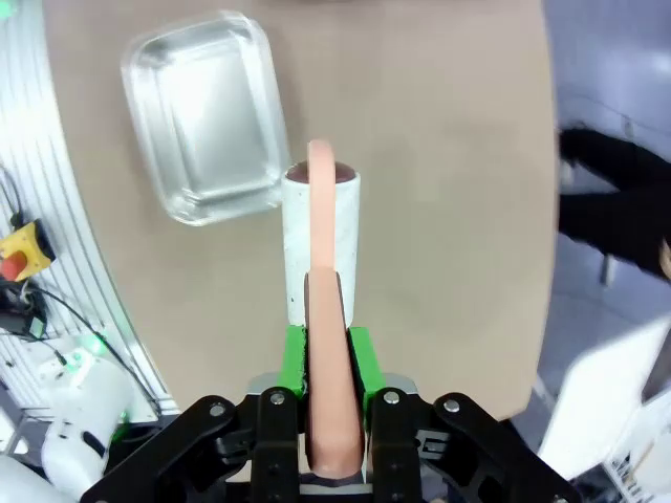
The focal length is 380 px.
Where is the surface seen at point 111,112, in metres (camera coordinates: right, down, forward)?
(-0.243, -0.157, 0.340)

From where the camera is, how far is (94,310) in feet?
1.906

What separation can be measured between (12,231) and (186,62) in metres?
0.463

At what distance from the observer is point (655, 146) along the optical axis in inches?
52.50

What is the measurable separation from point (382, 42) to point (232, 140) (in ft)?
0.627

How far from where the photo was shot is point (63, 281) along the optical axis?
21.69 inches

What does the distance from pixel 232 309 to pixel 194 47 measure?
1.005ft

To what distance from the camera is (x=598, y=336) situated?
1.781 meters

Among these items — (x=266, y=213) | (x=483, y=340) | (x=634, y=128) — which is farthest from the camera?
(x=634, y=128)

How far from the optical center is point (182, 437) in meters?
0.087

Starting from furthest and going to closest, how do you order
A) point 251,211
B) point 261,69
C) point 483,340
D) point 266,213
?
1. point 483,340
2. point 266,213
3. point 251,211
4. point 261,69

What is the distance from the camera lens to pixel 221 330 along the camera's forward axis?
466 millimetres

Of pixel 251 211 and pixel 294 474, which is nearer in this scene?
pixel 294 474

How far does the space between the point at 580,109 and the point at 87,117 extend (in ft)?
5.210

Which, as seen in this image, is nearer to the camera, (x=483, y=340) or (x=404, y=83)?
(x=404, y=83)

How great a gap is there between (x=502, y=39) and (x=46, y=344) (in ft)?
2.929

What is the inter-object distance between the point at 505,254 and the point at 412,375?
0.225 meters

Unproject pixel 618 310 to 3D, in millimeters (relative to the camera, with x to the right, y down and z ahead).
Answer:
(1588, 299, 1722)

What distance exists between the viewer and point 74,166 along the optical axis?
354mm

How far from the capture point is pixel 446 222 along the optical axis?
45.4 cm

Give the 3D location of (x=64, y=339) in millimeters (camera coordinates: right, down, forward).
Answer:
(-518, 155, 584)

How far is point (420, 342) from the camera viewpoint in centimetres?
52.2

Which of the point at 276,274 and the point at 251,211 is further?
the point at 276,274
